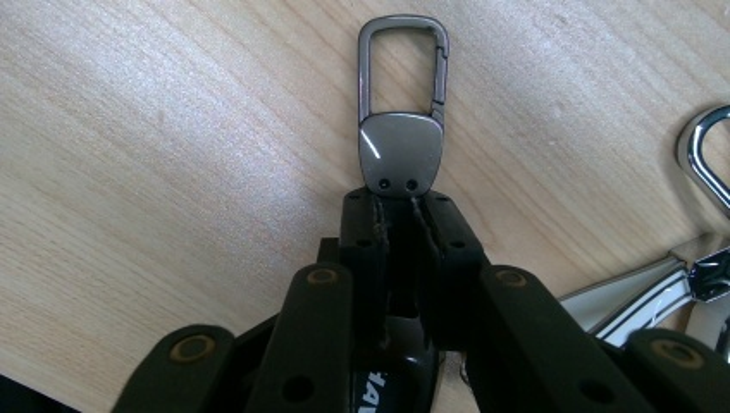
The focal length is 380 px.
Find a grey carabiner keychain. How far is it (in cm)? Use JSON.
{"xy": [402, 135], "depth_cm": 8.2}
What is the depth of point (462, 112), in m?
0.10
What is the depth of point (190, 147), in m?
0.10
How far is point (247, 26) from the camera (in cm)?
9.1
